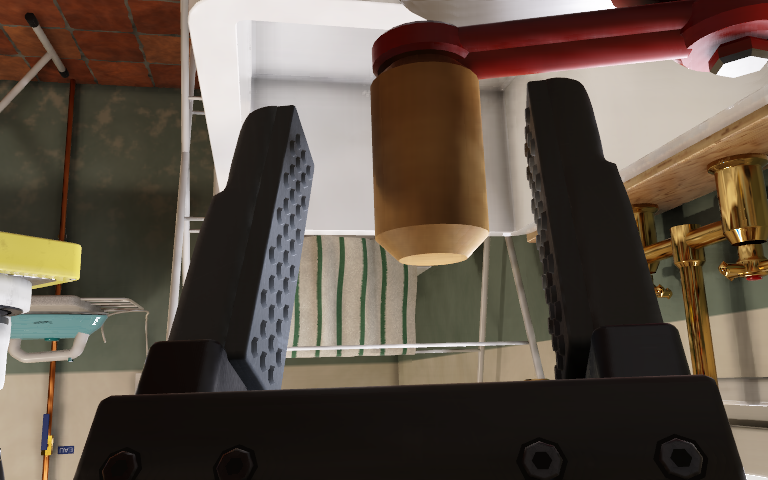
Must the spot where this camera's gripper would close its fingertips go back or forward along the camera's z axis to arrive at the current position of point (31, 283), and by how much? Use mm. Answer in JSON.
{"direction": "forward", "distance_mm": 425}

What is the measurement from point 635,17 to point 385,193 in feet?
0.186

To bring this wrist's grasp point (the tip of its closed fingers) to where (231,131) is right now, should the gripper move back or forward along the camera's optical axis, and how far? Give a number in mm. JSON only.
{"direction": "forward", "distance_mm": 423}

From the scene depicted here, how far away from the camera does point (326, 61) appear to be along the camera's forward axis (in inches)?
36.09

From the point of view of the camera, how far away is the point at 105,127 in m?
2.401

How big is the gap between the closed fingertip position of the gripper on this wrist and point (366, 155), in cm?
83.8

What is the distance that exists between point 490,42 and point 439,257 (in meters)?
0.043

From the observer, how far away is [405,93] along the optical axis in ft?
0.399

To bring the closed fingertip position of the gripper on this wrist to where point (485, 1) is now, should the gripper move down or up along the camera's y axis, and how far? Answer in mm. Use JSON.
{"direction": "up", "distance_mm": 41}

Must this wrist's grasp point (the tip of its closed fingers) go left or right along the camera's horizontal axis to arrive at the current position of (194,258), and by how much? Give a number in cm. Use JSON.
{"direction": "left", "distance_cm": 3.5}

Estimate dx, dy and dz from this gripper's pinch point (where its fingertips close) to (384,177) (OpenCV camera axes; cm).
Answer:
(-0.6, 1.1, -0.6)

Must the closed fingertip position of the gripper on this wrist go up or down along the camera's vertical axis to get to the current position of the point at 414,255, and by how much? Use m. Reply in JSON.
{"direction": "down", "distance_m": 0.025}

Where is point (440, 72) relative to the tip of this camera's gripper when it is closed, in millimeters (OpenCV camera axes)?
(5, -9, -6)

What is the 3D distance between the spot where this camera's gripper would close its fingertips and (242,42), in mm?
424

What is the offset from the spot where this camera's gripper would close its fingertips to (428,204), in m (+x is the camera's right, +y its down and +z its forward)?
(0.002, 0.016, -0.012)

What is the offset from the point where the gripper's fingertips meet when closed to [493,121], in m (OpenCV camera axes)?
(0.164, -0.161, 0.881)

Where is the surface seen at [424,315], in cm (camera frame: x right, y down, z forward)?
(12.7, 23.7, 204.9)

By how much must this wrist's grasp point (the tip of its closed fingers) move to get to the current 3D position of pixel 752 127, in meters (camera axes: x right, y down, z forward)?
(0.308, -0.073, 0.428)

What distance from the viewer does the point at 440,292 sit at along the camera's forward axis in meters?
1.873

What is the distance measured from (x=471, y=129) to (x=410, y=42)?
0.067 ft
